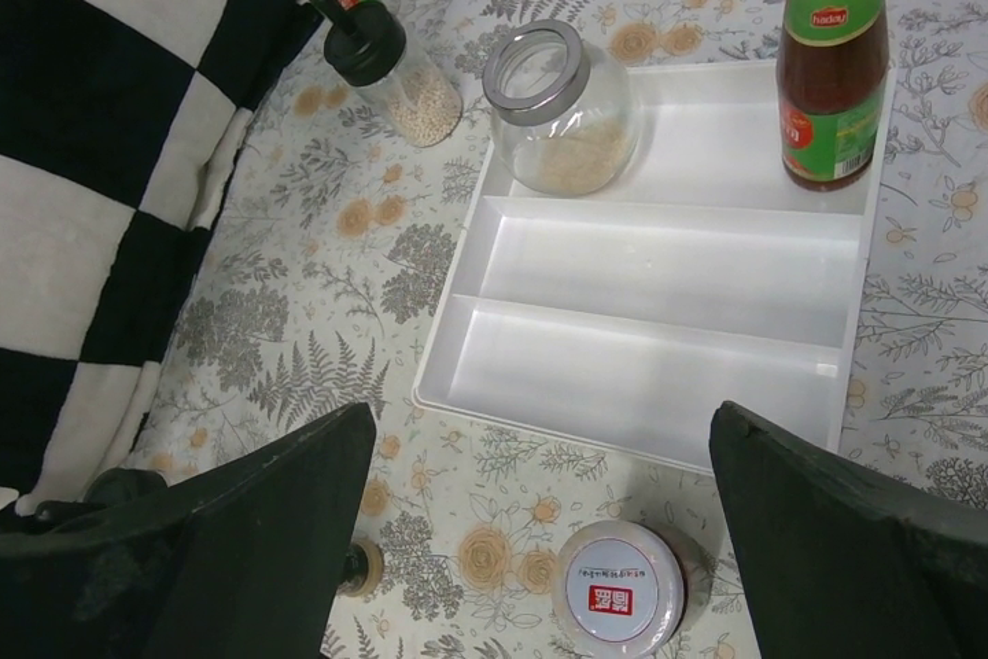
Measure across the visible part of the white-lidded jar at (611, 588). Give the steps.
Actual span ~ 6.3 cm
Opposite edges: (553, 588), (689, 588)
Apparent span = 689 - 553 = 136 px
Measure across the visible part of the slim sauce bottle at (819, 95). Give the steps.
Actual span ~ 4.9 cm
Opposite edges: (780, 95), (881, 95)
Apparent span = 881 - 780 = 101 px
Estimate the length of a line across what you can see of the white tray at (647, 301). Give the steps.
Actual span ~ 26.9 cm
Opposite edges: (618, 449), (708, 64)
Apparent span = sqrt((708 - 618)**2 + (449 - 64)**2) = 395 px
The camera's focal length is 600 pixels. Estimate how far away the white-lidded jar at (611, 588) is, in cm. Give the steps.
Depth = focal length * actual span / apparent span = 600 * 6.3 / 136 = 27.8 cm
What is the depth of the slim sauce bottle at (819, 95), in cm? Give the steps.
Depth = focal length * actual span / apparent span = 600 * 4.9 / 101 = 29.1 cm
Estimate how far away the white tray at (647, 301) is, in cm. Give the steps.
Depth = focal length * actual span / apparent span = 600 * 26.9 / 395 = 40.9 cm
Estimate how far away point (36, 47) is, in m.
0.493
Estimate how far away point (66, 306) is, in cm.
51.9
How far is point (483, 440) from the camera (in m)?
0.428
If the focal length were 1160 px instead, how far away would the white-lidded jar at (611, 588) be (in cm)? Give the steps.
Depth = focal length * actual span / apparent span = 1160 * 6.3 / 136 = 53.7 cm
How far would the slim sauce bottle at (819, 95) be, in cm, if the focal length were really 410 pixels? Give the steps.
Depth = focal length * actual span / apparent span = 410 * 4.9 / 101 = 19.9 cm
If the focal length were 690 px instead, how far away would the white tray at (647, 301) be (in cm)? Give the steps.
Depth = focal length * actual span / apparent span = 690 * 26.9 / 395 = 47.0 cm
